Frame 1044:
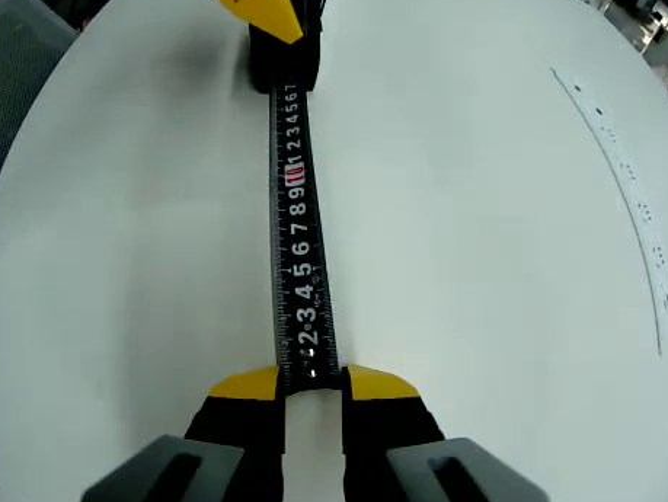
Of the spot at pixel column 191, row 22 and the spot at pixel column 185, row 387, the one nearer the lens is the spot at pixel column 185, row 387.
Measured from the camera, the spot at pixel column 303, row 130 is 15 cm away.
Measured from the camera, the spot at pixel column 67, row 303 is 13 cm away.
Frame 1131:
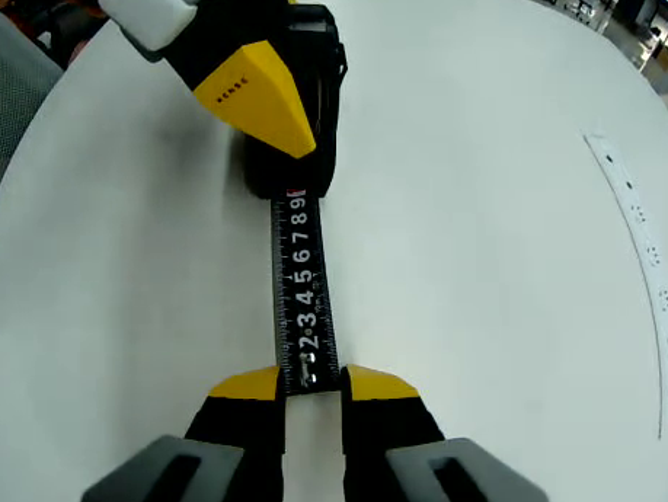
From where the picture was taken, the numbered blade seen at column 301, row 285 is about 13 cm away.
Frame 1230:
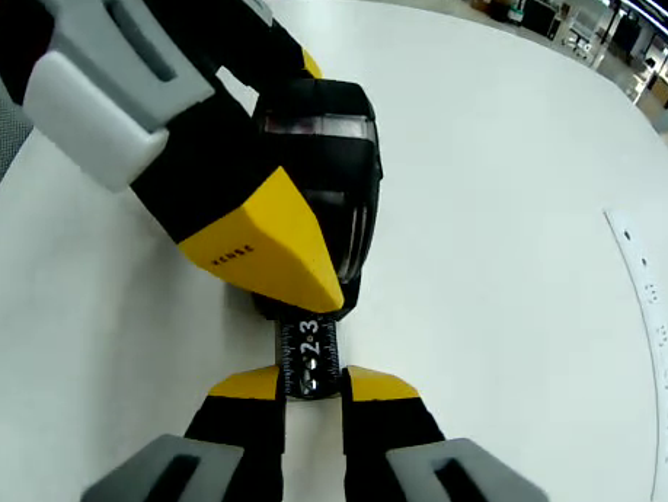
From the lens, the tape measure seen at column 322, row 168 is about 8 cm away.
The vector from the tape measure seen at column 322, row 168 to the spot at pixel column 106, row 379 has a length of 14 cm.
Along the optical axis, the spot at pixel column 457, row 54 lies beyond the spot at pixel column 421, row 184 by 12 cm.
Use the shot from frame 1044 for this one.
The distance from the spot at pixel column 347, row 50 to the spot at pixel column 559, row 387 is 27 cm.
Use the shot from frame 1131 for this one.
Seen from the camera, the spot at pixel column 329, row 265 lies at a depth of 15 cm.
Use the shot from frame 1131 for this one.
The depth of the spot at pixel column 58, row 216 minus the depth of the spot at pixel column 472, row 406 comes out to 2 cm.
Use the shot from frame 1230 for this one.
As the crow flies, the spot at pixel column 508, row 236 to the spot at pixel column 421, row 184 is 7 cm.
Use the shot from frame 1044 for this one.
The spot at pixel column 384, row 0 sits 24 cm from the camera.
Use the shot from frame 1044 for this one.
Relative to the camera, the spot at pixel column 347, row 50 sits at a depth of 20 cm.
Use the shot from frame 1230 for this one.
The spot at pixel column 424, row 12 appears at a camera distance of 39 cm.
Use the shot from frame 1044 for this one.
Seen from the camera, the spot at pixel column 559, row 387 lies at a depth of 13 cm.
